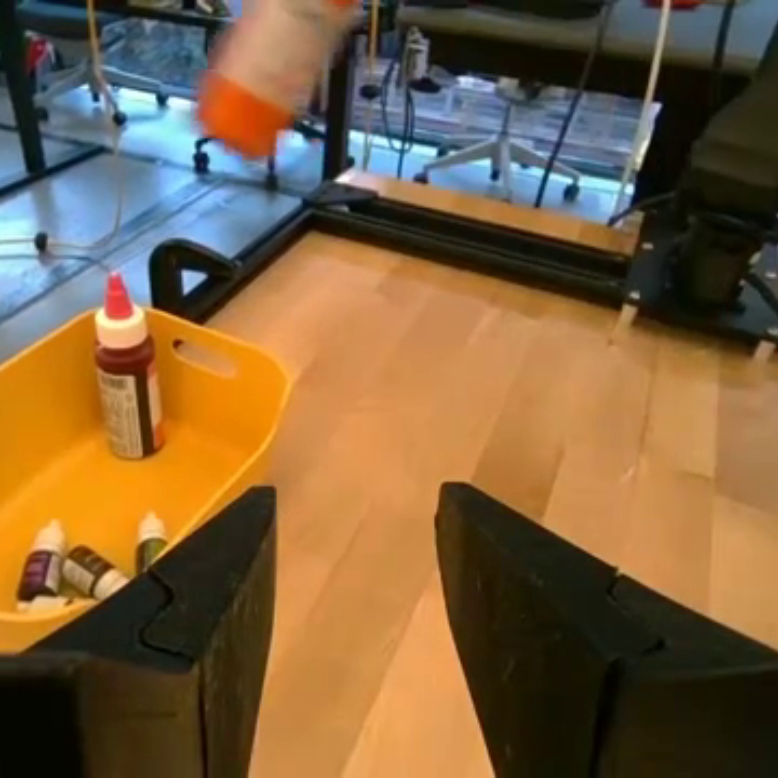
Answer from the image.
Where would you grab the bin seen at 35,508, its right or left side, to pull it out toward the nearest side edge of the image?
left
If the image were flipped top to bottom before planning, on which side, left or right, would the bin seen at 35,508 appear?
left
